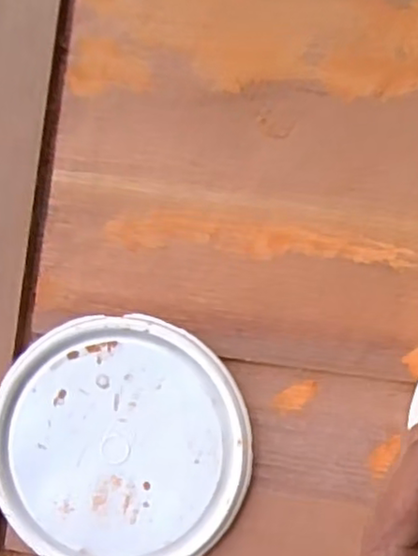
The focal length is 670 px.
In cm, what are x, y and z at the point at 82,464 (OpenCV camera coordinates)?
(-8.5, 12.6, 44.3)

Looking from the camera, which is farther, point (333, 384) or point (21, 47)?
point (21, 47)

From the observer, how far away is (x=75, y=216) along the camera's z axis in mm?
483

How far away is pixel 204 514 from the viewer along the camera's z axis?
42.8cm

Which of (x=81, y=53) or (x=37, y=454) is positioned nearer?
(x=37, y=454)

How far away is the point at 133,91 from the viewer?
49.0cm

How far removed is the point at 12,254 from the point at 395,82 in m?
0.28

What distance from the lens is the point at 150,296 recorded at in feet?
1.52

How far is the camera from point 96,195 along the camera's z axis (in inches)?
19.00

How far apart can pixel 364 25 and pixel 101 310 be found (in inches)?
10.24

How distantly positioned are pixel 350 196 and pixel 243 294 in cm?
9.7

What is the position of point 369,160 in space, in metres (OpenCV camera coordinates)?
(0.107, -0.077, 0.451)

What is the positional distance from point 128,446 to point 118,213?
6.31 inches

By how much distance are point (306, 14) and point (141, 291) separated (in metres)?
0.22

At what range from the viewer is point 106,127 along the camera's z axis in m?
0.49

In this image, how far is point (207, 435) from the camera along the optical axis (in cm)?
43.6

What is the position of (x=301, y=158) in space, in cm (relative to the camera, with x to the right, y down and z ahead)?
(6.3, -7.9, 46.0)

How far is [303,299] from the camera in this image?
0.45 meters

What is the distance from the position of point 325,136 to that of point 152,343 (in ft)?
0.59

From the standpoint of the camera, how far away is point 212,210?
0.47 m

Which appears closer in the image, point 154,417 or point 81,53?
point 154,417
